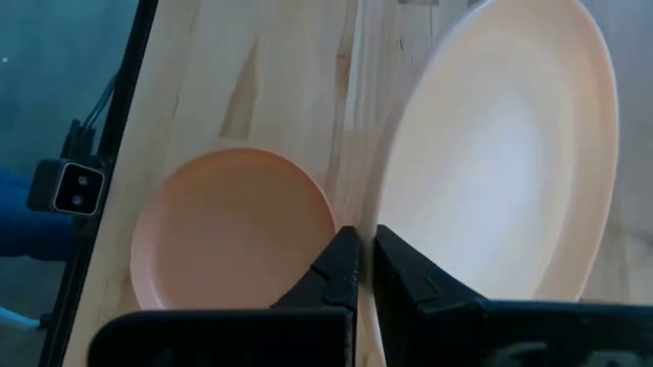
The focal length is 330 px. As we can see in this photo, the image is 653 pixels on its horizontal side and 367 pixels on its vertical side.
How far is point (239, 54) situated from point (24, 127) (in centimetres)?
24.1

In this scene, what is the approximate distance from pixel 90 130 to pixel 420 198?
0.339 m

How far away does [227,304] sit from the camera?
11.79 inches

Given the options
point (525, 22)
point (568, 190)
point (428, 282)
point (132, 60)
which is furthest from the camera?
point (132, 60)

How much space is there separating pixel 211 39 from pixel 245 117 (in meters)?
0.104

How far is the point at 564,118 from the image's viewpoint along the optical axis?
17.4 cm

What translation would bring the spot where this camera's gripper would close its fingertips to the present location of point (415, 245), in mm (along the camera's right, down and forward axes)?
(21, 5, 17)

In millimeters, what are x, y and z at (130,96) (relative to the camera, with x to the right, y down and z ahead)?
(-218, -95, 352)

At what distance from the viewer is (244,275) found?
0.999 feet

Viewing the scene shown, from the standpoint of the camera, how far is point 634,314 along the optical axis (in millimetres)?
35

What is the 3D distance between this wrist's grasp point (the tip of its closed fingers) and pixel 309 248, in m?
0.204

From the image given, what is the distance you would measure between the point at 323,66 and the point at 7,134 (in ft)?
1.128

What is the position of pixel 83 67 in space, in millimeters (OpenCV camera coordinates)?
(-278, -130, 364)

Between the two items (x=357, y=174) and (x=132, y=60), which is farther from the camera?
(x=132, y=60)

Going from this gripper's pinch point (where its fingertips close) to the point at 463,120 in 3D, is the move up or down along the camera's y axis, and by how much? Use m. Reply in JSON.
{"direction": "up", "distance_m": 0.044}

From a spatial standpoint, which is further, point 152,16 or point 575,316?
point 152,16

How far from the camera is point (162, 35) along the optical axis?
1.205ft

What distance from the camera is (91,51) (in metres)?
0.369

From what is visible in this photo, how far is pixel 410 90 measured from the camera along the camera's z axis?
0.320 feet

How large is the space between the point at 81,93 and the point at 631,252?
56.6 centimetres

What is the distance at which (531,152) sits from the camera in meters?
0.167

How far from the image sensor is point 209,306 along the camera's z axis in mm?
299

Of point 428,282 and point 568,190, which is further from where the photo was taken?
point 568,190

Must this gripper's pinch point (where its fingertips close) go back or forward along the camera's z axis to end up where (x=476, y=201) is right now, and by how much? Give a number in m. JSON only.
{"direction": "forward", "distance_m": 0.037}

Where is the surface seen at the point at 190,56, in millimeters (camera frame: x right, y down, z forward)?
(-156, -140, 360)

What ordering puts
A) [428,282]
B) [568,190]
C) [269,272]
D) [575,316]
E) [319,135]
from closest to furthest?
[575,316] → [428,282] → [568,190] → [269,272] → [319,135]

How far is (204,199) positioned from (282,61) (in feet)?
0.542
